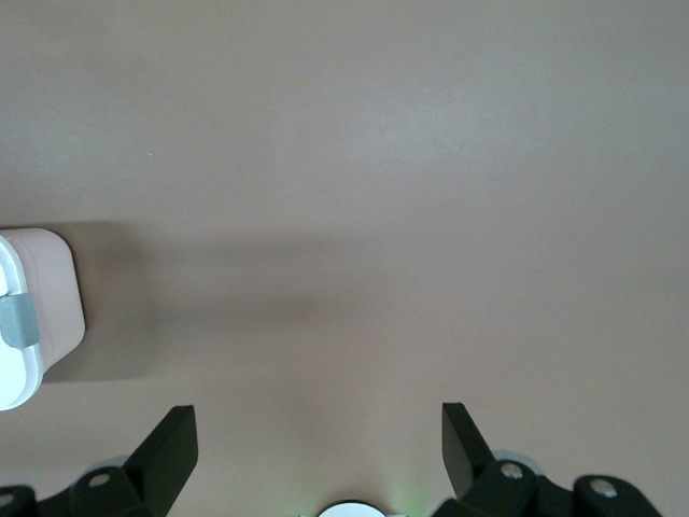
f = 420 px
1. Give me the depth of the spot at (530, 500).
Looks like 9.5 cm.
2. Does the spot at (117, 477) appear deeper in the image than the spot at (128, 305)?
No
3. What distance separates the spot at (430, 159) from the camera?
58.9 cm.
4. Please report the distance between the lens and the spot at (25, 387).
About 51.9 cm.
